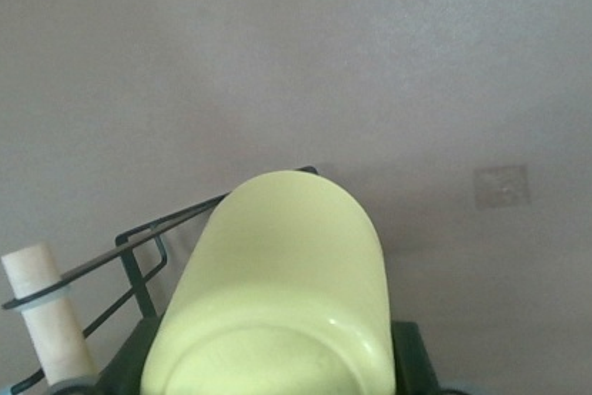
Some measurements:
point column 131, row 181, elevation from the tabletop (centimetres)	0
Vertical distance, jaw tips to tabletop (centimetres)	16
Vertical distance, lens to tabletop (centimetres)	32
